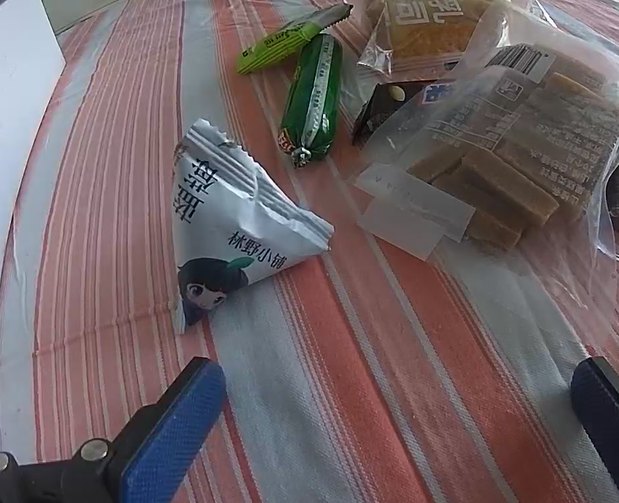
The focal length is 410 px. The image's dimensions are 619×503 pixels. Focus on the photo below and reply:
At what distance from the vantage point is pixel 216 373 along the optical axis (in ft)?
0.37

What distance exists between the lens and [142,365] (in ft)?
0.42

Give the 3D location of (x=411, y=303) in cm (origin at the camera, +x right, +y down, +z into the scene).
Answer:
(3.1, 1.6, 12.3)

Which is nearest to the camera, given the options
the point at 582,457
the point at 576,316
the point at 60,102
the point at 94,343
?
the point at 582,457

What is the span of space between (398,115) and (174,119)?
0.412ft

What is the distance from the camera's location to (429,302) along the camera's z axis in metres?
0.12

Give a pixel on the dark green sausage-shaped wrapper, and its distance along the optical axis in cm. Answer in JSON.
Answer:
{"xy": [315, 99], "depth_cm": 16.1}

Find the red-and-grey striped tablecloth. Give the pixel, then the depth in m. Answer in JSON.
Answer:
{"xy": [390, 450], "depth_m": 0.099}

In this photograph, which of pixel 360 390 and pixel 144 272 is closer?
pixel 360 390

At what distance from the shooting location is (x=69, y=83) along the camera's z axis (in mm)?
289

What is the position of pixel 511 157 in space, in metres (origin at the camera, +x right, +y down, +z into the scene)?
(0.066, -0.032, 0.121)

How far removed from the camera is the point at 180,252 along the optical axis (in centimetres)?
11.6

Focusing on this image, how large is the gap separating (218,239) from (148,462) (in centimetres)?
6.3

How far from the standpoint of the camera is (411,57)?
0.587ft

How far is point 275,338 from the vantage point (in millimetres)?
125

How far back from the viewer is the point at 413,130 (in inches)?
5.69

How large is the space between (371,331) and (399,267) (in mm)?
25

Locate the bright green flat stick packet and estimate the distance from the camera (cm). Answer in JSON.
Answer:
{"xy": [282, 44], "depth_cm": 19.5}

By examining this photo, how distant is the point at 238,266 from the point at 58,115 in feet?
0.80

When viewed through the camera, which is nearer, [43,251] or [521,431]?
[521,431]
